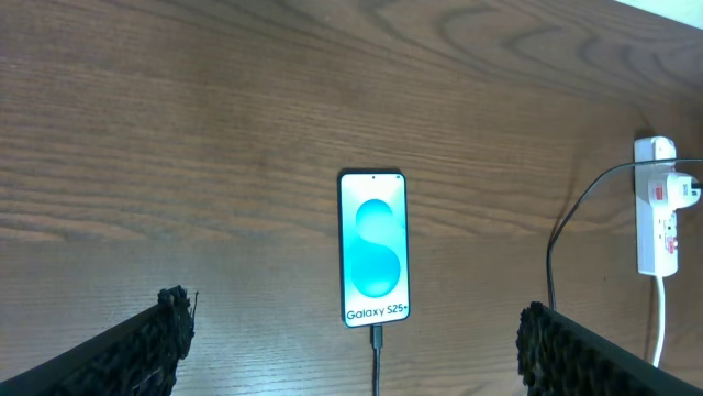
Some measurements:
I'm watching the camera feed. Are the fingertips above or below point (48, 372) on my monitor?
above
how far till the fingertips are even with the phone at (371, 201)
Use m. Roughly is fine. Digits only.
0.26
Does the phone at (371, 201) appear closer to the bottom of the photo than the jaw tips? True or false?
false
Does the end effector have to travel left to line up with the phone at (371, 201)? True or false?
false
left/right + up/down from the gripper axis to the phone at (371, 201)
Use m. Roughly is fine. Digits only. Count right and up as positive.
[0.02, -0.09]
